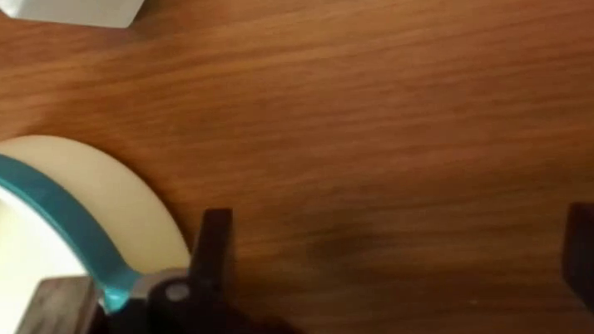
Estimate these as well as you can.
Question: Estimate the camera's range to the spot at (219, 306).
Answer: It's about 11.1 cm away.

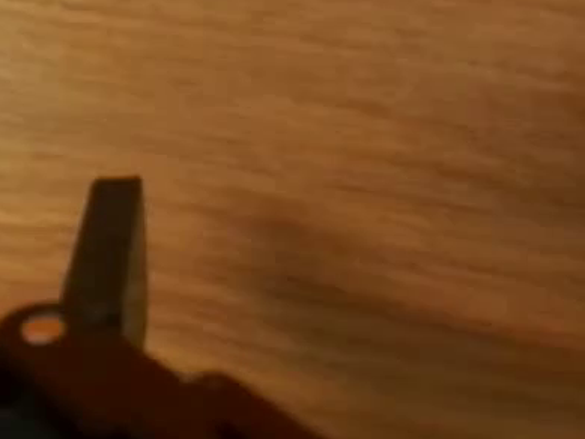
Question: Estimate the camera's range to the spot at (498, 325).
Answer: It's about 18.8 cm away.

